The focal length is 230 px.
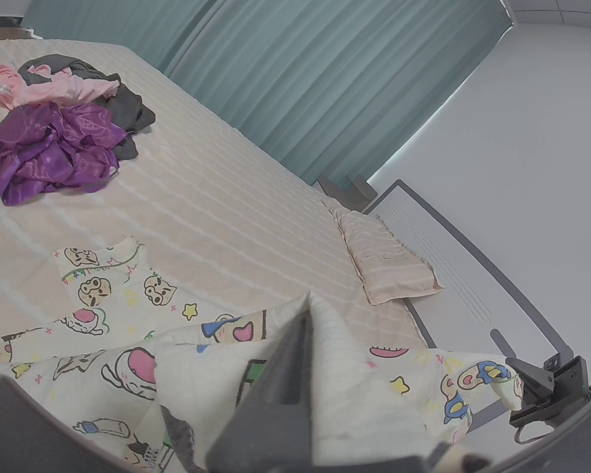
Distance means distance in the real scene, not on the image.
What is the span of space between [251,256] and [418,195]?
4.015 feet

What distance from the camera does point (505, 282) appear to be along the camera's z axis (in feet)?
2.326

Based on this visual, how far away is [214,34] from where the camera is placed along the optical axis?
1.028m

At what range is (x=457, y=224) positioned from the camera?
40.16 inches

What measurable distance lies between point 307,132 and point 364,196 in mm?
655

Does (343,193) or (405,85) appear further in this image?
(343,193)

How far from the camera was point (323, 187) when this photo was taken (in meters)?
1.774

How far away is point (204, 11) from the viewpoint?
922 millimetres

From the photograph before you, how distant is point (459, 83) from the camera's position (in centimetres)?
133.4

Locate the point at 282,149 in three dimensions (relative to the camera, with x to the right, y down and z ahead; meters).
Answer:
(-0.104, -0.638, 1.586)

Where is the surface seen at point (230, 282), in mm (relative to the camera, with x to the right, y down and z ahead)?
(-130, 95, 454)

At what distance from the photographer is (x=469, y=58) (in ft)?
3.877

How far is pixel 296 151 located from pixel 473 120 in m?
1.328

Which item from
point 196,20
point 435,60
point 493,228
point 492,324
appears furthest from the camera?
point 435,60

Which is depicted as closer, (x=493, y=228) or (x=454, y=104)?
(x=493, y=228)

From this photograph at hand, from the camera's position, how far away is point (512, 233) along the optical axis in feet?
2.486

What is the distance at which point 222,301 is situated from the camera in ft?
1.343

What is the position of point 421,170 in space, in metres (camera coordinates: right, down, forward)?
(0.888, -0.441, 1.391)

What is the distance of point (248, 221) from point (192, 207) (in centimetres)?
17.8

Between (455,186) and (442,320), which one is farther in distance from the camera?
(455,186)

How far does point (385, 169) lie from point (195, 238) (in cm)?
167.7

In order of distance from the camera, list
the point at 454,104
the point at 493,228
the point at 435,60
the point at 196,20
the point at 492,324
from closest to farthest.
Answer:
the point at 492,324, the point at 493,228, the point at 196,20, the point at 435,60, the point at 454,104

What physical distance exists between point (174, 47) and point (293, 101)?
887 millimetres
